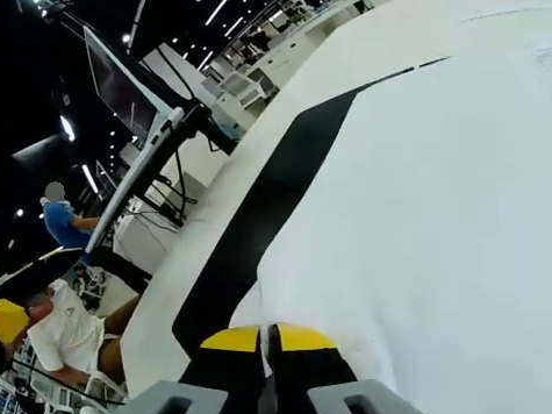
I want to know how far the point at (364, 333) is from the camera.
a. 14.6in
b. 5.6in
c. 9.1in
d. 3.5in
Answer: d. 3.5in
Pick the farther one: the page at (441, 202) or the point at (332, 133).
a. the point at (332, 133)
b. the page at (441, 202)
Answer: a. the point at (332, 133)
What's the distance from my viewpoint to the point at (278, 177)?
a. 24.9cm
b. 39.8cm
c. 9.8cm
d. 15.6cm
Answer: a. 24.9cm
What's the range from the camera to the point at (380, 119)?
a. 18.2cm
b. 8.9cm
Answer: a. 18.2cm
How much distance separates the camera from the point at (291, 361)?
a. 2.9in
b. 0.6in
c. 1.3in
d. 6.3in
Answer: a. 2.9in
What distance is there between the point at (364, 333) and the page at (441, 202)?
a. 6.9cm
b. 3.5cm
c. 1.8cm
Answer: a. 6.9cm
